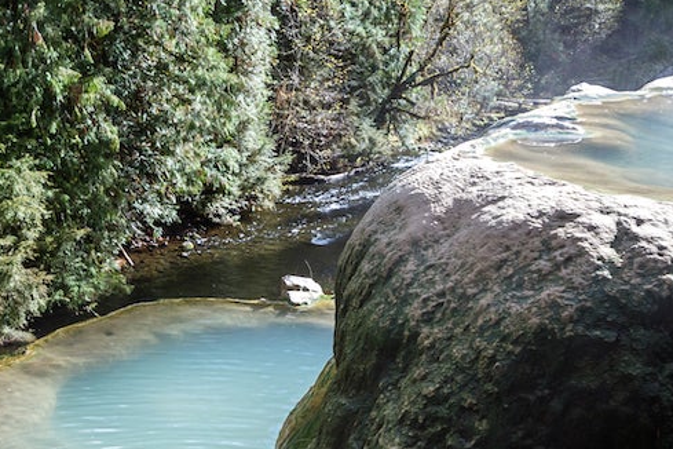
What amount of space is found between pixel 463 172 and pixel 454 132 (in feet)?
73.7

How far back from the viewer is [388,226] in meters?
4.92

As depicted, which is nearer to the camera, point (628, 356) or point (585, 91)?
point (628, 356)

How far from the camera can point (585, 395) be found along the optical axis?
390 centimetres

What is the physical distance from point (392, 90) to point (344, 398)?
20.7m

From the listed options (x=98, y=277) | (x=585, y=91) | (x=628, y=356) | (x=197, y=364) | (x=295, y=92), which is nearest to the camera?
(x=628, y=356)

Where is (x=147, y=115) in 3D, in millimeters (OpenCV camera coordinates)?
(-3419, -1995, 16401)

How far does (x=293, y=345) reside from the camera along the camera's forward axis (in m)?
11.6

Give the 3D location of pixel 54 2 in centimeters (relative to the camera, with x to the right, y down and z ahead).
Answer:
(-470, -370, 1485)

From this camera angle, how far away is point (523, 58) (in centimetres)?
3622

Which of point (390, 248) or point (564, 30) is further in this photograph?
point (564, 30)

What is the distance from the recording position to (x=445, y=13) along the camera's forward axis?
26.2m

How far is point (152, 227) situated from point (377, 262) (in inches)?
523

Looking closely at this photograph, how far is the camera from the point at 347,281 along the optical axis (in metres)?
5.34

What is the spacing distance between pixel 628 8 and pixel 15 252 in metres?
30.8

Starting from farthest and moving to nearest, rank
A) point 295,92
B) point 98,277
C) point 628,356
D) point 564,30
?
point 564,30
point 295,92
point 98,277
point 628,356

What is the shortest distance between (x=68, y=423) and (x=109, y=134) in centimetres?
675

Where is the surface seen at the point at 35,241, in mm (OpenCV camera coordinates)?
(-4673, 248, 14155)

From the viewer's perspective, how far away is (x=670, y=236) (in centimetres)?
395

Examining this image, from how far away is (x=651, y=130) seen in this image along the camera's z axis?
6758 millimetres

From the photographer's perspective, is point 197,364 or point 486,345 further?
point 197,364

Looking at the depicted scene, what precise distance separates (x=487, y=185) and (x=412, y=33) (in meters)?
21.0

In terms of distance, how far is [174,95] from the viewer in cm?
1666
